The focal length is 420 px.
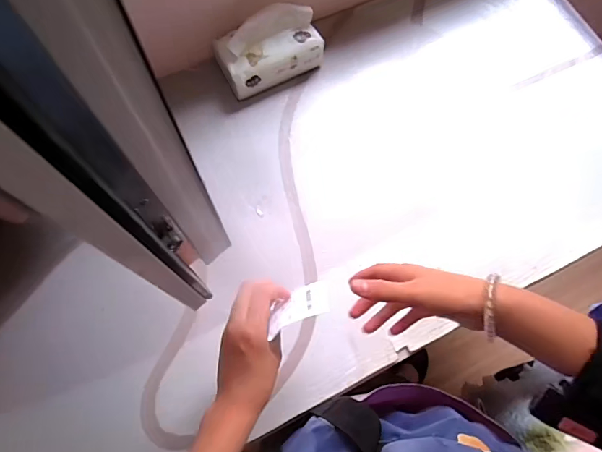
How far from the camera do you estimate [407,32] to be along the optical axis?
2.432 ft

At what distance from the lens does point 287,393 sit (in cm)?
53.2

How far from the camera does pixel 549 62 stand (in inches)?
29.17

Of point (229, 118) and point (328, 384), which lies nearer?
point (328, 384)

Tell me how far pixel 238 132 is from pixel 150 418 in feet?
1.373

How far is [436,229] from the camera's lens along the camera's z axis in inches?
25.33

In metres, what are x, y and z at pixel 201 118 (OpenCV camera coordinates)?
(-0.157, -0.168, 0.657)

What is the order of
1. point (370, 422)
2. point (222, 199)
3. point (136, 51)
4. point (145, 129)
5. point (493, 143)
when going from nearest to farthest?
1. point (136, 51)
2. point (145, 129)
3. point (370, 422)
4. point (222, 199)
5. point (493, 143)

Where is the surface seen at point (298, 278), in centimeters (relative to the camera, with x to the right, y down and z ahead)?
(-0.4, 7.2, 58.2)

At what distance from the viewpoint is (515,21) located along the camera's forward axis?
0.746 meters

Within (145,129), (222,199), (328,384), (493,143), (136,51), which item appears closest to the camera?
(136,51)

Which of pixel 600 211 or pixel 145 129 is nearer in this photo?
pixel 145 129

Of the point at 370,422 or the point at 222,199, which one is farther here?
the point at 222,199

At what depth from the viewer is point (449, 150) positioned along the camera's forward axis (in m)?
0.710

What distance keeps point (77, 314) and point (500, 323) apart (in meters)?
0.717

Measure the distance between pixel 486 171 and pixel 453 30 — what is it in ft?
0.894

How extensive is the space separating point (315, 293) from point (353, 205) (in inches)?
9.74

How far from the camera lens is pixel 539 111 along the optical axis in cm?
72.5

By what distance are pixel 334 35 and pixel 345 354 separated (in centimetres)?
52.6

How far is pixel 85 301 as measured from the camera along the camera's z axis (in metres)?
0.770

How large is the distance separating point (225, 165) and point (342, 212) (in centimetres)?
19.3

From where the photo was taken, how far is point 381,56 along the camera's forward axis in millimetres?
732

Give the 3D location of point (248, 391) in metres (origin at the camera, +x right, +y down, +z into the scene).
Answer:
(-0.051, 0.159, 0.404)
